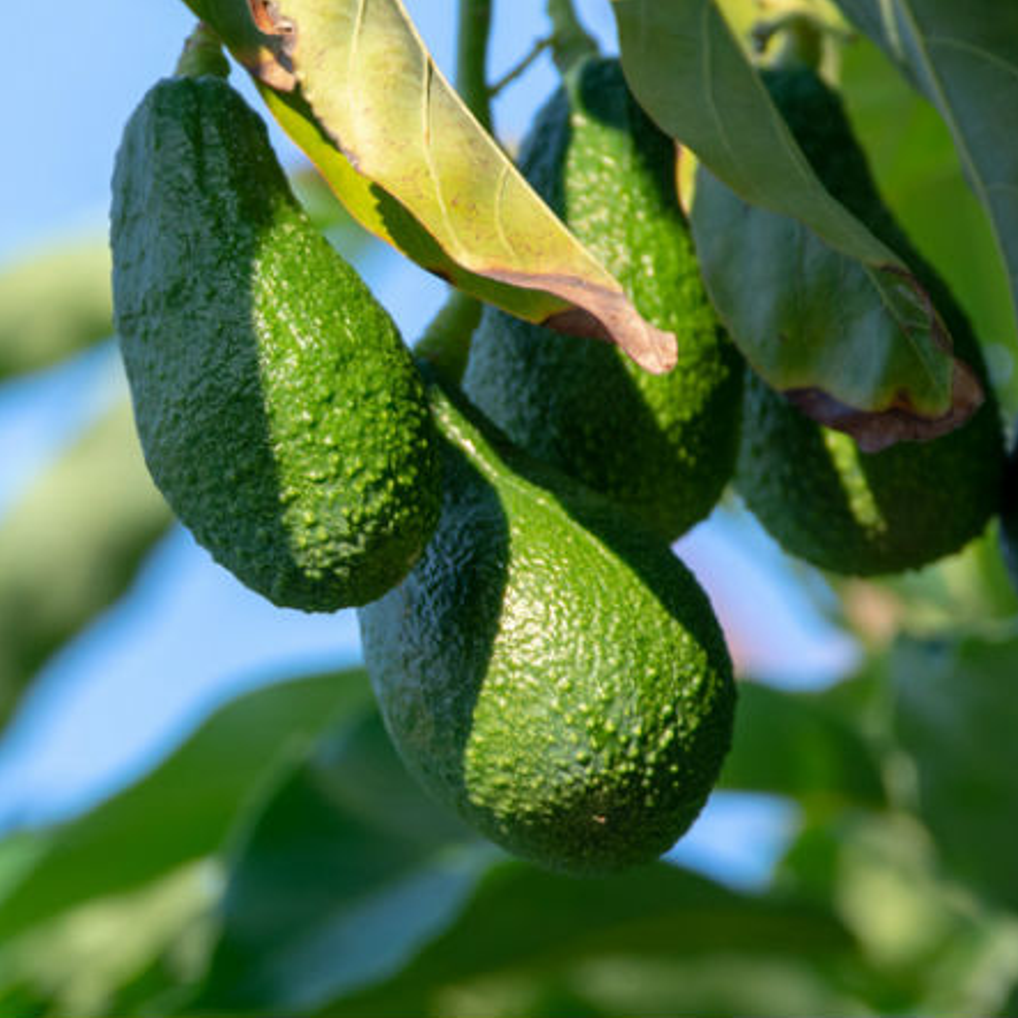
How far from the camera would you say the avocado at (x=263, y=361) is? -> About 63.4 cm.
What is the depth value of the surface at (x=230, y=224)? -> About 64.6 cm.
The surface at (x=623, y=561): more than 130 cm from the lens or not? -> No.
